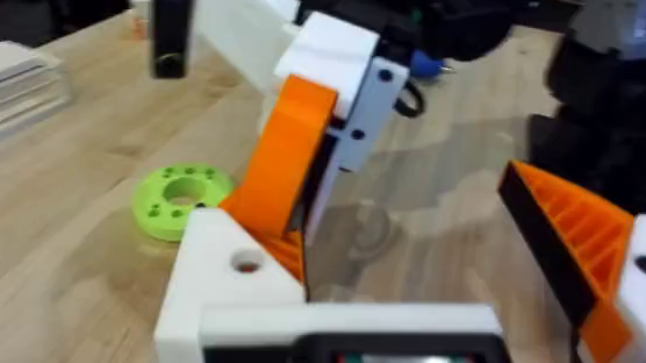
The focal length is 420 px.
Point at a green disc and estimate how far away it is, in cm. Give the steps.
Position in the image: (185, 187)
Edges: (141, 228), (208, 167)
Size in pixels = √((208 − 141)² + (228 − 167)²) = 91 px
Physical size ≈ 8.6 cm
Distance = focal length × physical size / size in pixels = 420 × 8.6 / 91 = 39.7 cm
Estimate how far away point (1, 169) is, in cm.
41.6
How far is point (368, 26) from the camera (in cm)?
19.9
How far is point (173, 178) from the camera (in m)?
0.393
